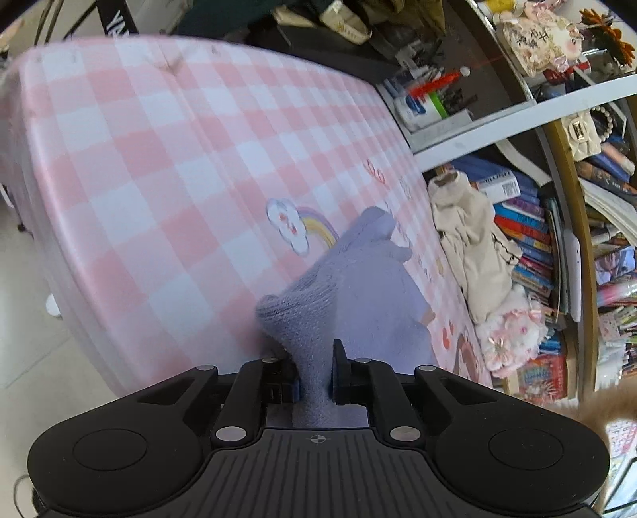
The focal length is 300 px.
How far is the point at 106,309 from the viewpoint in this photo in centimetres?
9.6

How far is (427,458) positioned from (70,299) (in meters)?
0.13

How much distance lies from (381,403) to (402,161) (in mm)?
478

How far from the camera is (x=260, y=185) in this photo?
185 mm

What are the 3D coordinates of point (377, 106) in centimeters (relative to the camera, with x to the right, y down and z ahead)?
(10.5, -30.5, 46.8)

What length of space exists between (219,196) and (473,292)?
0.55m

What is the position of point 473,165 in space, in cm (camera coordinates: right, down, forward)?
(34.1, -24.1, 56.2)

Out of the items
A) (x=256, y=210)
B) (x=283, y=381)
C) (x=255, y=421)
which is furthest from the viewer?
(x=256, y=210)

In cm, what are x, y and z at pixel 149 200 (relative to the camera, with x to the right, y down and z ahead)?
(-8.1, -3.5, 12.1)

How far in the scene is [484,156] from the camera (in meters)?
0.57

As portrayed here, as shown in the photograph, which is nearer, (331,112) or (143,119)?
(143,119)

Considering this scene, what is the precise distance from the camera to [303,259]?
0.20 m

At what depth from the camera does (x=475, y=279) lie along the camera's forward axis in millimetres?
554

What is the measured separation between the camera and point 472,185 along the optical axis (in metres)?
0.56

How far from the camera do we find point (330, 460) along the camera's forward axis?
5.2 centimetres

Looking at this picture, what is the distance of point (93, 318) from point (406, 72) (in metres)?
0.77

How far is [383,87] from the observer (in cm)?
56.2

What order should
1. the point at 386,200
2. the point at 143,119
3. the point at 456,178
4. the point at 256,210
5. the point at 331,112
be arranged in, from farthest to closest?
the point at 456,178
the point at 386,200
the point at 331,112
the point at 256,210
the point at 143,119

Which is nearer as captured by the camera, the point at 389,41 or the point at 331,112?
the point at 331,112

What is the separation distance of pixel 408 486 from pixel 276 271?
0.479 feet

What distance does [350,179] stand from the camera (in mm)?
289

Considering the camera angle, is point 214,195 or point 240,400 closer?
point 240,400

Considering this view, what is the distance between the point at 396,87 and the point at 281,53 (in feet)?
1.28
